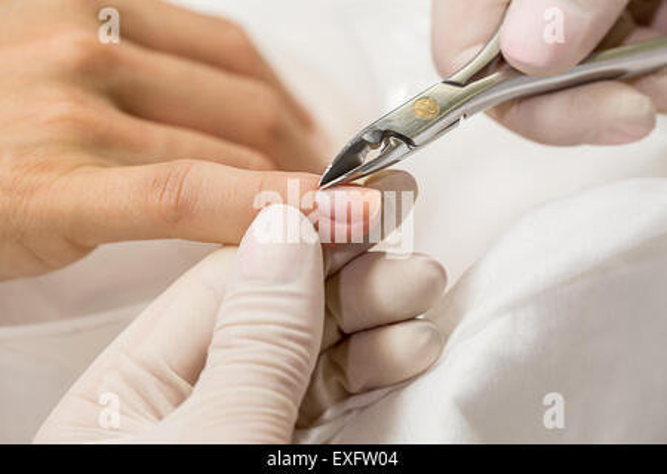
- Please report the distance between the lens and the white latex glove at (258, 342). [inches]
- Approx. 8.1 inches
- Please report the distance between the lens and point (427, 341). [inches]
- Approx. 8.7 inches
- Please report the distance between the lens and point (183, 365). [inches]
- Approx. 8.6 inches
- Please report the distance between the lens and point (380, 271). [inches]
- Approx. 8.7 inches
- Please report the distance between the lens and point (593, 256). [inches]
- Approx. 9.0 inches
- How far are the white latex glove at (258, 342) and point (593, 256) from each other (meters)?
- Approx. 0.074 meters
